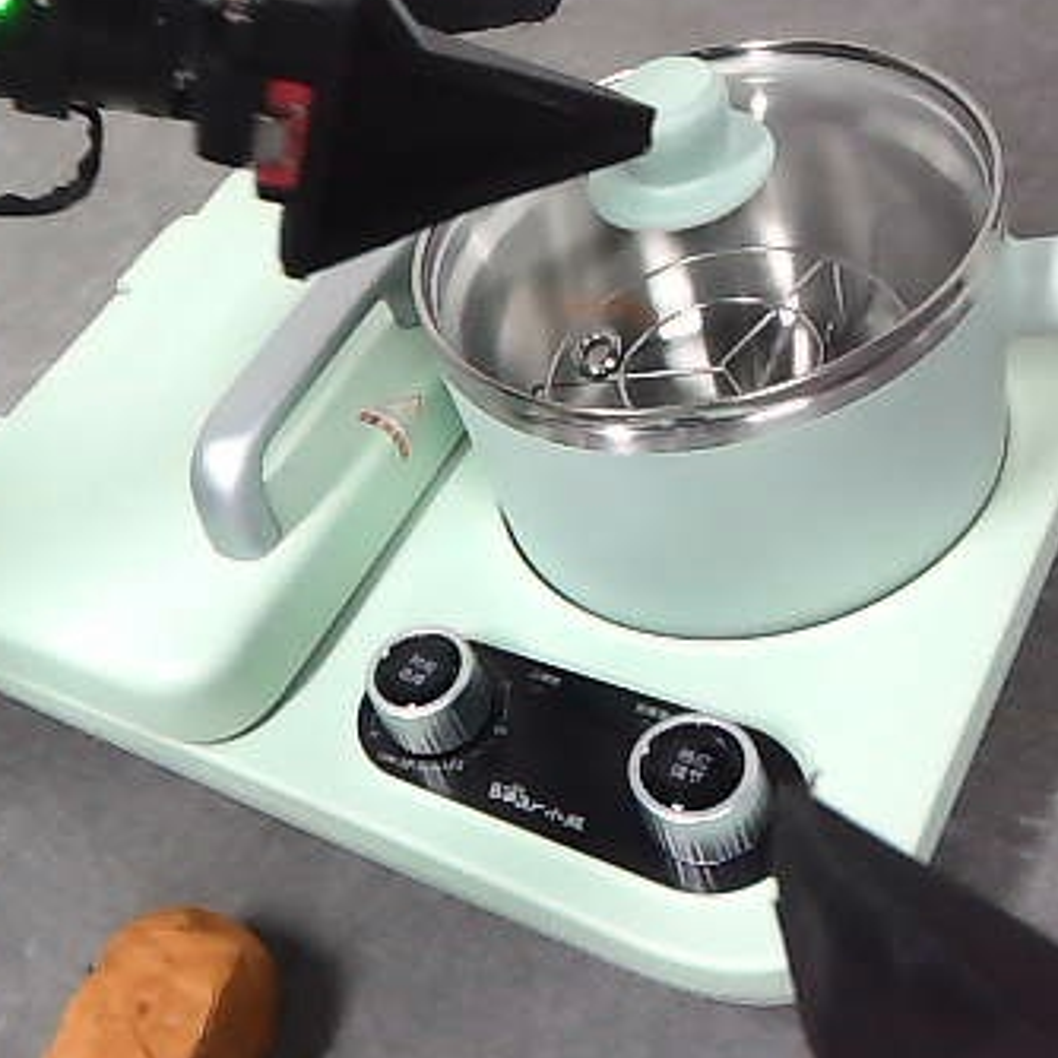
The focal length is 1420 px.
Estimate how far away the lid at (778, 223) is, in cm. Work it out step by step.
Real size: about 15.3 cm
Endpoints: (431, 335), (998, 153)
Size in the image = sqrt((998 - 431)^2 + (335 - 153)^2) = 595 px
Depth = focal length * real size / size in the image = 1420 * 15.3 / 595 = 36.5 cm
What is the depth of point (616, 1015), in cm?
40.1
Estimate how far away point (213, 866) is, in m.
0.481
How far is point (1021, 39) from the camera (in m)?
0.619
